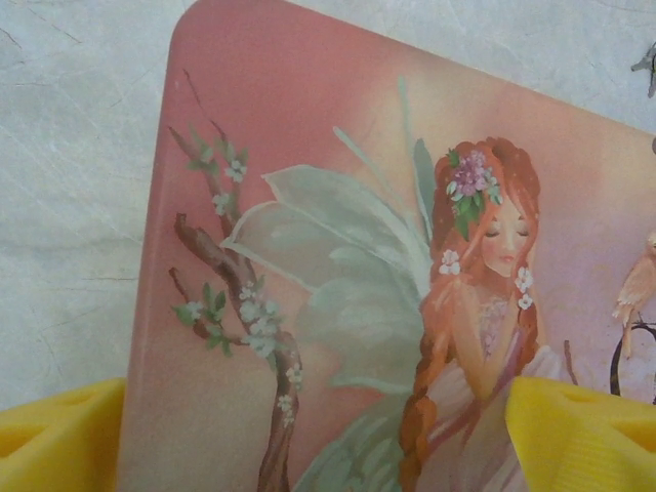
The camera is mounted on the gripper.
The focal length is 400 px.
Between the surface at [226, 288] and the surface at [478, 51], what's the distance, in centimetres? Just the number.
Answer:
19.5
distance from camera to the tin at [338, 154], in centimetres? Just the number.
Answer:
7.7
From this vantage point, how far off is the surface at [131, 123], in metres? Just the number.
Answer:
0.142
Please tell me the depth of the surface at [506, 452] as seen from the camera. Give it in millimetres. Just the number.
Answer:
90
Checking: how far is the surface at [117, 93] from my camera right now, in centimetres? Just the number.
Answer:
14.0
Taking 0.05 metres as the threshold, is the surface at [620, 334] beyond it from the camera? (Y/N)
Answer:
Y
